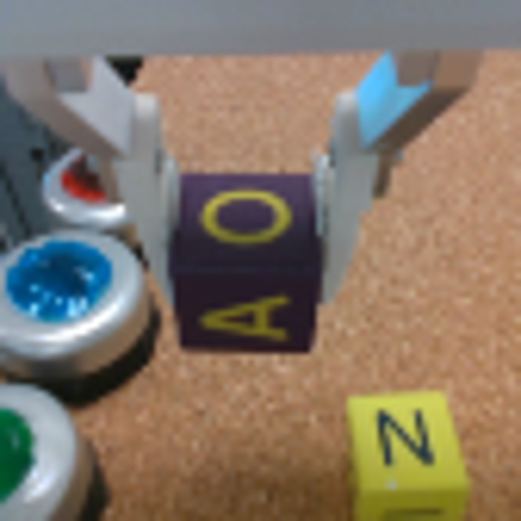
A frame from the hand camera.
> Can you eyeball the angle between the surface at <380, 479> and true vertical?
~87°.
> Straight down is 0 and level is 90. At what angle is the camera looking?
~45°.
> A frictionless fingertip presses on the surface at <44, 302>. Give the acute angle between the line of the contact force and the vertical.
~14°.
